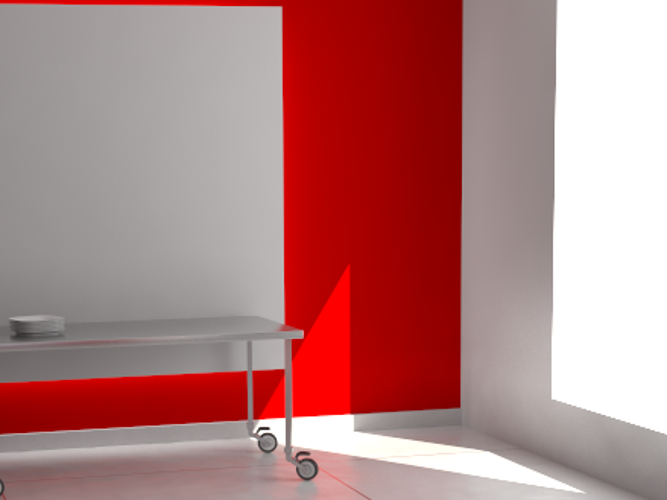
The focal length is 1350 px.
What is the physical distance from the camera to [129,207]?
6.52 metres

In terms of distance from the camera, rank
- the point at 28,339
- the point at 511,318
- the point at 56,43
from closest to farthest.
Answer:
the point at 28,339
the point at 56,43
the point at 511,318

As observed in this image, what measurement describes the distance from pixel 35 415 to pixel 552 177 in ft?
9.14

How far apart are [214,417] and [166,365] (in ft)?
1.80

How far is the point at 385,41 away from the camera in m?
7.25

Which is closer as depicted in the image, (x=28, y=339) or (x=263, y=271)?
(x=28, y=339)

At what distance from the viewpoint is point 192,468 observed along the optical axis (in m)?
6.30

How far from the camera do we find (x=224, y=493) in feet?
19.1

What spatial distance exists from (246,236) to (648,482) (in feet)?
7.31

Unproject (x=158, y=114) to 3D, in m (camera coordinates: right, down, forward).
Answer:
(-0.85, -0.66, 6.55)

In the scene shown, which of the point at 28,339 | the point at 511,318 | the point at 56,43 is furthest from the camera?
the point at 511,318

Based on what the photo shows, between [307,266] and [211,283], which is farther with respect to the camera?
[307,266]

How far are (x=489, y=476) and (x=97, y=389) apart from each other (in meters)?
2.03

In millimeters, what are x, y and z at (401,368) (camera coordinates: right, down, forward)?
(365, 643, 7373)

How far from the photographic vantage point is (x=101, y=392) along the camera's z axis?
682 cm

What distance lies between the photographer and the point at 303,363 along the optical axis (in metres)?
7.18

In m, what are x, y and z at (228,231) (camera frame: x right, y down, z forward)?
(-0.52, -0.09, 6.70)

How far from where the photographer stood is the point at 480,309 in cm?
725

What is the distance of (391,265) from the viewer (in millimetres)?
7321

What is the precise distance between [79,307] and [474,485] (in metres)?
2.05

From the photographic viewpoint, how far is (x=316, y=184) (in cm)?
716

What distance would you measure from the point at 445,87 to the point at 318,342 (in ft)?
4.99

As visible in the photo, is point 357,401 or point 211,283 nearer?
point 211,283
